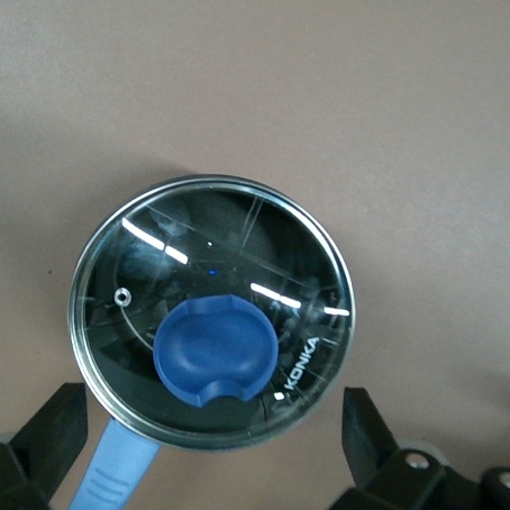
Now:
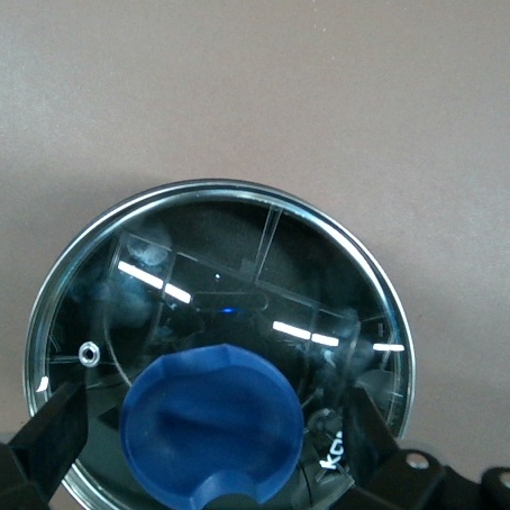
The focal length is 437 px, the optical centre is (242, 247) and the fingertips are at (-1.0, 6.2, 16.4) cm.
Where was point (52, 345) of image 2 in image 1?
[89, 289]
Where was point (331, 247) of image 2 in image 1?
[303, 232]
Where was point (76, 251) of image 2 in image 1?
[115, 220]
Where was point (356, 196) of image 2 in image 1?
[324, 191]
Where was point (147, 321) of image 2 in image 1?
[169, 276]
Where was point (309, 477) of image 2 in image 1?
[266, 405]
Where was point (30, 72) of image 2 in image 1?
[65, 61]
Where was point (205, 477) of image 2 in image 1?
[208, 383]
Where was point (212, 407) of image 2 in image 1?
[217, 337]
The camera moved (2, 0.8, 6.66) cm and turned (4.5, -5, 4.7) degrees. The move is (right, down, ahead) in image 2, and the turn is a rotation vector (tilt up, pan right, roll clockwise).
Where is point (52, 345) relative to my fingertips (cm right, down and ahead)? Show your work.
Match in image 1: (89, 289)
Lens distortion: small
Corrected for the turn = (89, 289) rotated by (-4.5, 5, -4.7) degrees = (134, 333)
Parallax in x = 134 - 52 = 82 px
Pixels from centre = 134 - 242 = -108 px
Depth = (focal length * move right - pixels from centre * move ahead) / parallax = (437 * 2 - (-108) * 6.66) / 82 = (874 - (-719.28)) / 82 = 1593.28 / 82 = 19.4 cm
Right of the camera = (x - centre x) * depth / focal length = (52 - 242) * 19.4 / 437 = -8.4 cm
Down from the camera = (y - centre y) * depth / focal length = (345 - 247) * 19.4 / 437 = 4.4 cm
From the fingertips = (right, down, depth) - fingertips = (-8.4, 4.4, 19.4) - (-1.0, 6.2, 16.4) = (-7.4, -1.8, 3.0) cm
Is that point where the fingertips would close? no
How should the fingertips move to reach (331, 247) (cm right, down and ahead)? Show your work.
Match in image 1: (303, 232)
Lens distortion: small
Corrected for the turn = (303, 232) rotated by (-4.5, 5, -4.7) degrees = (342, 260)
Parallax in y = 260 - 247 = 13 px
Pixels from centre = 260 - 247 = 13 px
Depth = (focal length * move down - pixels from centre * move ahead) / parallax = (437 * 0.8 - 13 * 6.66) / 13 = (349.6 - 86.58) / 13 = 263.02 / 13 = 20.2 cm
Right of the camera = (x - centre x) * depth / focal length = (331 - 242) * 20.2 / 437 = 4.1 cm
Down from the camera = (y - centre y) * depth / focal length = (247 - 247) * 20.2 / 437 = 0.0 cm
From the fingertips = (right, down, depth) - fingertips = (4.1, 0.0, 20.2) - (-1.0, 6.2, 16.4) = (5.1, -6.2, 3.8) cm
Is that point where the fingertips would close? no
